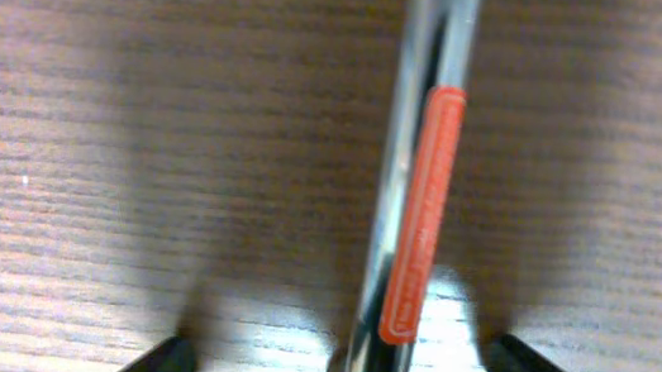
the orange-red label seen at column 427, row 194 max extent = 33 mm
